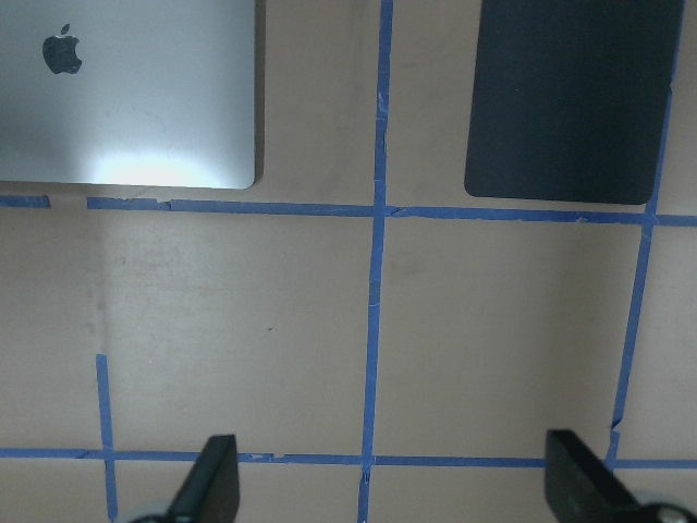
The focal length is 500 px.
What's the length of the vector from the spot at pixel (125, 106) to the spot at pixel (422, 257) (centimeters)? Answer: I get 28 cm.
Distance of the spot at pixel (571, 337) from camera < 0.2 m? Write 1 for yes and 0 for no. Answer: 0
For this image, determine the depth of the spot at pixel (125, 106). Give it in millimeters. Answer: Looks like 407 mm.
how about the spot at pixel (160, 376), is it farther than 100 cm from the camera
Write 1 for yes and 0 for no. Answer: 0
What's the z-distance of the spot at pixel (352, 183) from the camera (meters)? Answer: Around 0.43 m.
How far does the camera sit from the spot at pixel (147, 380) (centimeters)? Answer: Roughly 46 cm.
